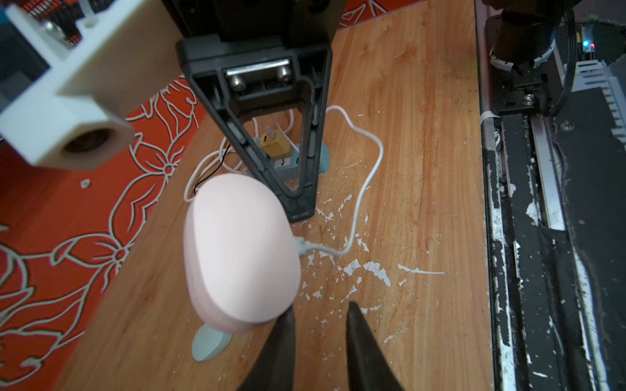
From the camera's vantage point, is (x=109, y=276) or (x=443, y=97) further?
(x=109, y=276)

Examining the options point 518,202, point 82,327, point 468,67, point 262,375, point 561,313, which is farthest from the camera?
point 82,327

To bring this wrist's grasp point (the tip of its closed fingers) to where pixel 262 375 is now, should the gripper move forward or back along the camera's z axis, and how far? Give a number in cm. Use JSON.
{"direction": "back", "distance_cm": 3.4}

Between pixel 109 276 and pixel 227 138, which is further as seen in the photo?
pixel 109 276

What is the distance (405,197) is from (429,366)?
0.18 m

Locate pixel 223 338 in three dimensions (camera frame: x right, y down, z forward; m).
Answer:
(-0.128, 0.193, 0.303)

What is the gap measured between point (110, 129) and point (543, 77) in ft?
1.49

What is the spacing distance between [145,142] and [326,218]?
0.56 meters

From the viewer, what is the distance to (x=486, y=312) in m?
0.22

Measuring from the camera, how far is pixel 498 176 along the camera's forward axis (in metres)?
0.27

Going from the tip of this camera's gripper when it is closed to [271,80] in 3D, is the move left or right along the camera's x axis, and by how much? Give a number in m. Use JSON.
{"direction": "left", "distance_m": 0.021}

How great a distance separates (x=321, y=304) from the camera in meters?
0.29

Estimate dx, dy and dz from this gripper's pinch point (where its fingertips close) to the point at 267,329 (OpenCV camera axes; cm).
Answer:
(-6.8, 13.1, 20.8)

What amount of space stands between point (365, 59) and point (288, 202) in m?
0.47

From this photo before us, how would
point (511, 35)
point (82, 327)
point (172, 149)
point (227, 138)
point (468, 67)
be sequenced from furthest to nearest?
point (172, 149) > point (82, 327) > point (468, 67) > point (511, 35) > point (227, 138)

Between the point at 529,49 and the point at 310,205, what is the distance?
37.6 centimetres

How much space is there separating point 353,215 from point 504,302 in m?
0.18

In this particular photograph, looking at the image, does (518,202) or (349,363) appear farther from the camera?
(518,202)

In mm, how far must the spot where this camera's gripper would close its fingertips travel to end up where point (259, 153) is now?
72

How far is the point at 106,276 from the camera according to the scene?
1.723ft

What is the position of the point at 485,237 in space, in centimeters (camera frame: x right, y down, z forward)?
(18.7, 5.0, 24.3)

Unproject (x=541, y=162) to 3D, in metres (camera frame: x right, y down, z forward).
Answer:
(0.259, -0.028, 0.252)

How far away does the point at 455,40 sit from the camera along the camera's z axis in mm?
387

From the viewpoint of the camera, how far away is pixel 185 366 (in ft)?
1.09

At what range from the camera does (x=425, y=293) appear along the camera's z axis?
0.24 meters

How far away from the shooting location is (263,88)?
0.340 feet

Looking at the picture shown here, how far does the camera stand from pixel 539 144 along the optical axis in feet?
0.86
